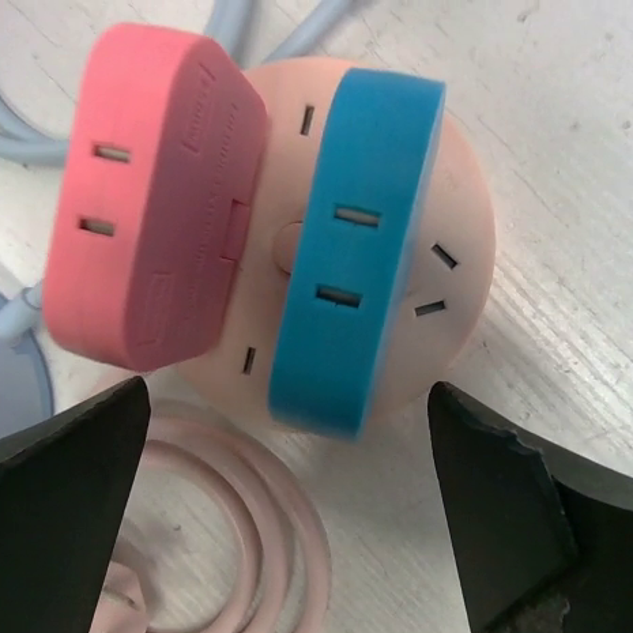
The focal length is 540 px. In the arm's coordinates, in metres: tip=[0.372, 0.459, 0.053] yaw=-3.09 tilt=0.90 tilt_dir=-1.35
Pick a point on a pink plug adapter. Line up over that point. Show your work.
Pink plug adapter: pixel (168, 135)
Spot straight below the gripper: (305, 385)
Offset right in the picture ~ -0.005 m
Offset up in the picture ~ 0.050 m
Picture right, in the arm's axes = (cos(yaw), sin(yaw)) = (cos(-3.09), sin(-3.09)) = (-0.999, -0.052)
Picture up, in the arm's axes = (-sin(yaw), cos(yaw)) = (0.052, -0.999)
Move = offset right * picture right + offset up * picture up = -0.005 * (-0.999, -0.052) + 0.050 * (0.052, -0.999) = (0.008, -0.050) m
Goal = tip + move = (0.372, 0.459) + (0.008, -0.050) = (0.380, 0.409) m
Distance to move = sqrt(0.008**2 + (-0.050)**2) = 0.051 m
Lined up before moving (within 0.02 m)? 0.051 >= 0.02, so no
